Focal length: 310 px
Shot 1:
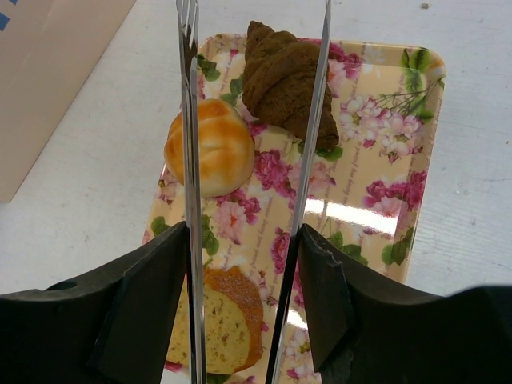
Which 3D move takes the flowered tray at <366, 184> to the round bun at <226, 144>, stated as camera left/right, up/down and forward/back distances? Left: 10.9 cm, up: 2.9 cm and back: 1.1 cm
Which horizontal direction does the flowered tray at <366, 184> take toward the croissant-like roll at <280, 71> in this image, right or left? Left
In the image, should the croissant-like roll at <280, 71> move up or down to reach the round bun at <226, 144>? Down
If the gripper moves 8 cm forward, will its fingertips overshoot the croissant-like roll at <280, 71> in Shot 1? No
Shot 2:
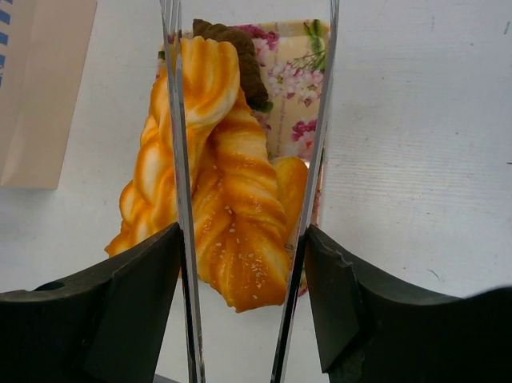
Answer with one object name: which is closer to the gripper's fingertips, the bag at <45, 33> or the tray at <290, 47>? The tray
